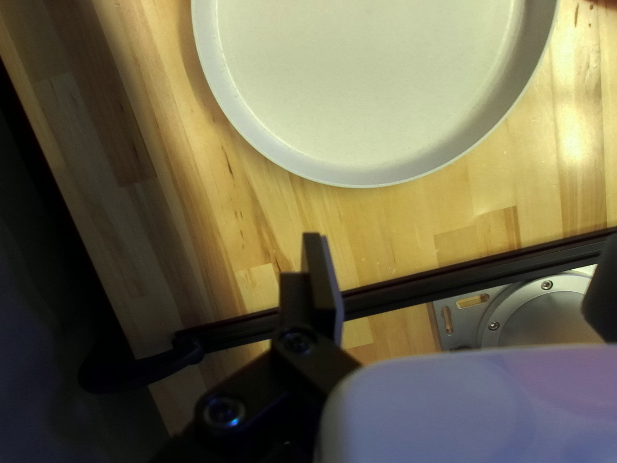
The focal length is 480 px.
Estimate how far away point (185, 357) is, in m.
0.432
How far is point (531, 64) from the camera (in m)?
0.340
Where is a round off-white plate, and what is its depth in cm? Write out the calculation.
Position in the image: (365, 86)
Edge pixels: (213, 93), (521, 93)
Apparent size = 521 - 213 = 308 px
True size ≈ 22.4 cm
Depth = focal length × true size / apparent size = 480 × 22.4 / 308 = 34.9 cm
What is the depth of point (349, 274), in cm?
42.2
